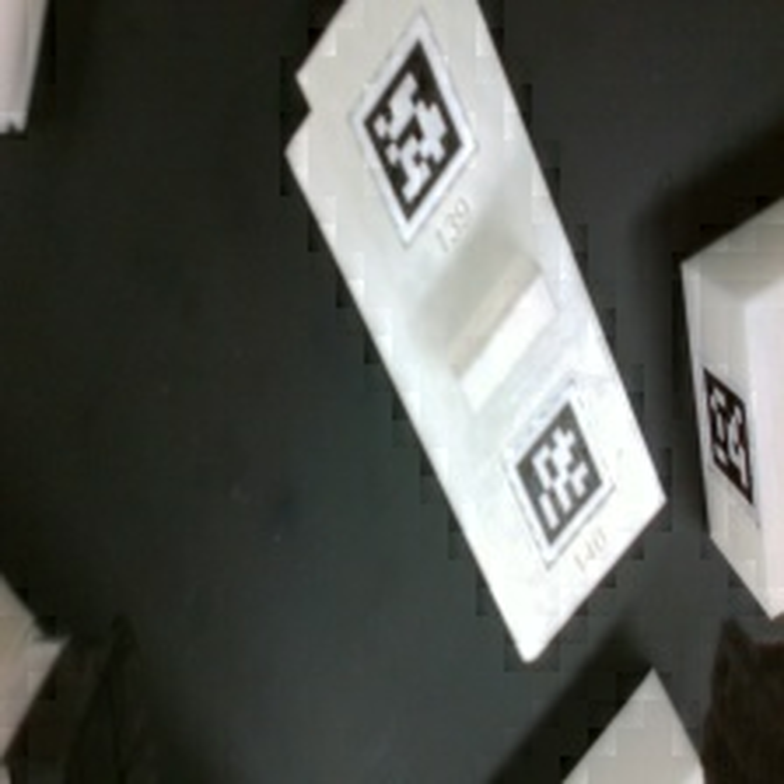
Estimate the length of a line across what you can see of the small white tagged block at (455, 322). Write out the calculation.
Actual size: about 6.0 cm
Edge pixels: (379, 352), (578, 275)
Size in pixels = sqrt((578 - 379)^2 + (352 - 275)^2) = 213 px
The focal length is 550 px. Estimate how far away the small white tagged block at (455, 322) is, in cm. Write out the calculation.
Depth = focal length * actual size / size in pixels = 550 * 6.0 / 213 = 15.5 cm
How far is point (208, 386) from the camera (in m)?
0.172
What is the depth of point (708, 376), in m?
0.175
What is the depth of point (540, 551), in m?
0.177
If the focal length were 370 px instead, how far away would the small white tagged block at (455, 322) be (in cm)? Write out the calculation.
Depth = focal length * actual size / size in pixels = 370 * 6.0 / 213 = 10.4 cm
